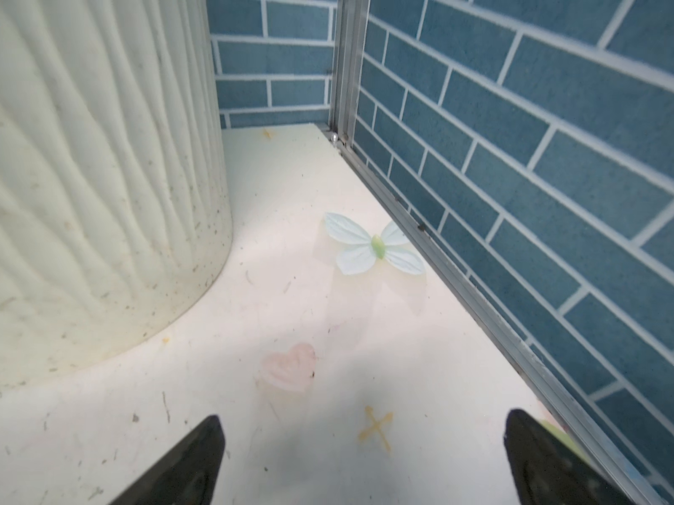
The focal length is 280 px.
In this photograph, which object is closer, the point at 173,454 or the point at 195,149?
the point at 173,454

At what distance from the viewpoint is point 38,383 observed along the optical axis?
0.182 metres

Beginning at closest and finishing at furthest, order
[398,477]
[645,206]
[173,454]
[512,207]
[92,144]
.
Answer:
[173,454]
[92,144]
[398,477]
[645,206]
[512,207]

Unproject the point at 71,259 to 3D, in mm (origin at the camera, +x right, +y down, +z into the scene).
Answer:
(-118, 3, 139)

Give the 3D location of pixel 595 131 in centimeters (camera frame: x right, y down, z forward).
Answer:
(19.2, -8.4, 20.0)

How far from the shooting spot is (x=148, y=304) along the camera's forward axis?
0.608ft

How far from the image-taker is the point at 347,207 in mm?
329

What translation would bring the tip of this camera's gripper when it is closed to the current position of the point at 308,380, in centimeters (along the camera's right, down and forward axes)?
(-2.5, 2.8, 10.3)

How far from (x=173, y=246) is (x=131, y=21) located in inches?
4.04

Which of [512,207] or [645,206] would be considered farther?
[512,207]

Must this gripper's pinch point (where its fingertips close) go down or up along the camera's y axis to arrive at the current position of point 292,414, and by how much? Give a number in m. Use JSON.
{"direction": "down", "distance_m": 0.042}

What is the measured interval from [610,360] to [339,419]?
0.238 meters

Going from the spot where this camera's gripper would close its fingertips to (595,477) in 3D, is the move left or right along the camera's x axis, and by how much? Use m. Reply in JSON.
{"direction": "right", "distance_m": 0.054}

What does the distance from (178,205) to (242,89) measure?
1.058ft

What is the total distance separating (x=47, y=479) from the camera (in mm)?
152

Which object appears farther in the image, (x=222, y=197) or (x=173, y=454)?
(x=222, y=197)

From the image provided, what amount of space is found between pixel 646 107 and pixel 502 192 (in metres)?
0.116

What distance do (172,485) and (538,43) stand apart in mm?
327

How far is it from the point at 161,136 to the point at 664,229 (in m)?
0.311

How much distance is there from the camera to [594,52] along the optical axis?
7.59 inches

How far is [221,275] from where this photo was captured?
9.74 inches

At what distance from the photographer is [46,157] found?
114 mm

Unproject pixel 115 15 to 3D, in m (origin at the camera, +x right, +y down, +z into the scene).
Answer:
(-0.080, -0.080, 0.115)

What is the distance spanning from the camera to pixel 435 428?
0.589ft

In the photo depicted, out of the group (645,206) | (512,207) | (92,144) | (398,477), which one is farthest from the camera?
(512,207)

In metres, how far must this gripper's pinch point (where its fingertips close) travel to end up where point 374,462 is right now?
0.098

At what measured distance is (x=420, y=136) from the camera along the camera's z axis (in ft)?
1.180
